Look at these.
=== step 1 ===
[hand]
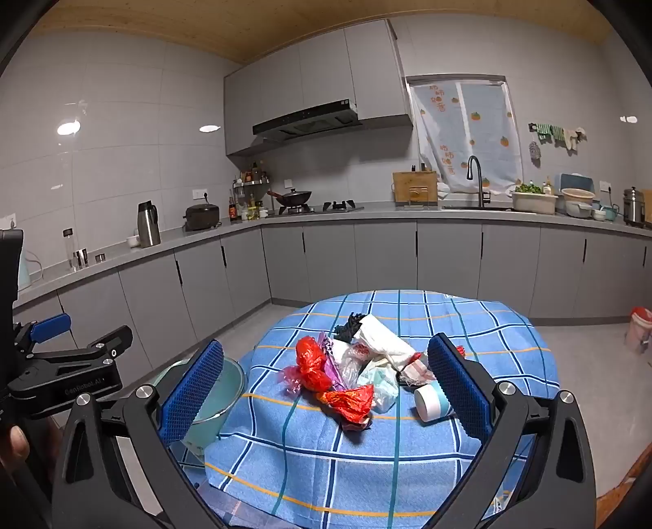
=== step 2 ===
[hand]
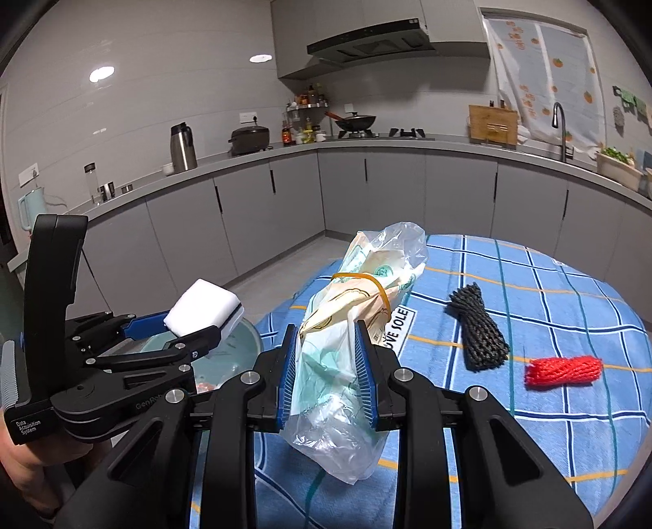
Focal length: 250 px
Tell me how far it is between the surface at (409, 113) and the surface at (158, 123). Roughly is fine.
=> ~1.9m
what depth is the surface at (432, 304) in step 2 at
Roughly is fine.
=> Depth: 0.3m.
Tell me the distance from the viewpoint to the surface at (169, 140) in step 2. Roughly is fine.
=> 1.4m or so.
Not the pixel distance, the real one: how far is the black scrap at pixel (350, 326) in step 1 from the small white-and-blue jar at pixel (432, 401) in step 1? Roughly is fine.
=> Looks like 0.2m.
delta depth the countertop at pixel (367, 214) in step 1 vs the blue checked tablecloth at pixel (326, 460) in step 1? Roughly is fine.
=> It's 1.4m farther away.
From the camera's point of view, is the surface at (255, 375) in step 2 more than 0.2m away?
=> no
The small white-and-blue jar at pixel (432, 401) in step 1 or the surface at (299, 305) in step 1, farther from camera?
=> My answer is the surface at (299, 305) in step 1.
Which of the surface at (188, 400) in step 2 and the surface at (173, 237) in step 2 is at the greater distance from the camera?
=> That's the surface at (173, 237) in step 2.
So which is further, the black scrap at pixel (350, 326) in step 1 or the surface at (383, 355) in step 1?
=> The more distant is the black scrap at pixel (350, 326) in step 1.
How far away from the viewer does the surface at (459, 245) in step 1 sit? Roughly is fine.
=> Its depth is about 1.4m.
